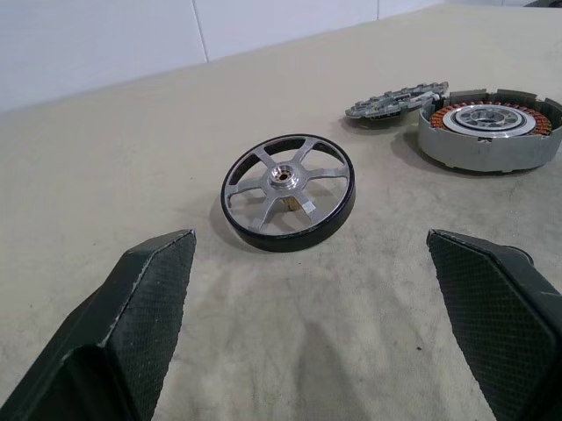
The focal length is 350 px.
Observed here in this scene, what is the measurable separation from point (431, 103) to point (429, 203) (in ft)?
0.326

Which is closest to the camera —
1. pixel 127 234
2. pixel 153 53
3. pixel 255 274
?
pixel 255 274

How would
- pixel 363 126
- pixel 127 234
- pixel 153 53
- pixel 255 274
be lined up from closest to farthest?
1. pixel 255 274
2. pixel 127 234
3. pixel 363 126
4. pixel 153 53

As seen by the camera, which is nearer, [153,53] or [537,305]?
[537,305]

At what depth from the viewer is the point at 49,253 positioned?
22.6cm

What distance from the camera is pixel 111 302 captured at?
63mm

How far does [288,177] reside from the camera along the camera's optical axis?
8.05 inches

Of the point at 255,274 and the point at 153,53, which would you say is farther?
the point at 153,53

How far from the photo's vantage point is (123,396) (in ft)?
0.200

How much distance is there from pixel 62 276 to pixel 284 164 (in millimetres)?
152

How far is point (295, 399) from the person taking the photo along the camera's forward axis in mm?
131

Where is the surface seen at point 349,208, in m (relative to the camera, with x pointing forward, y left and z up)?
(0.196, -0.039, 0.003)

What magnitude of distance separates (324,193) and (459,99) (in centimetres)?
13.5

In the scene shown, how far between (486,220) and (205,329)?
16.1 centimetres

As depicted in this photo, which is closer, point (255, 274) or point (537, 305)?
point (537, 305)

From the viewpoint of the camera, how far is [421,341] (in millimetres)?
141

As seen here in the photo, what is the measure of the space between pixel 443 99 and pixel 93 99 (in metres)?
0.486

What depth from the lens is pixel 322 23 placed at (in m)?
0.621

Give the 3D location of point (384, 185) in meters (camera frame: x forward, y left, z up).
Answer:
(0.230, -0.069, 0.018)

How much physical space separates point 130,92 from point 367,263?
474mm

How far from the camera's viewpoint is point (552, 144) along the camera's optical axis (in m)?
0.207

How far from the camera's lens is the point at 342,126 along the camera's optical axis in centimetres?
30.7

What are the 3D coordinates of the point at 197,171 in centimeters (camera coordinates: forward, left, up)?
(28.3, 7.0, 3.4)
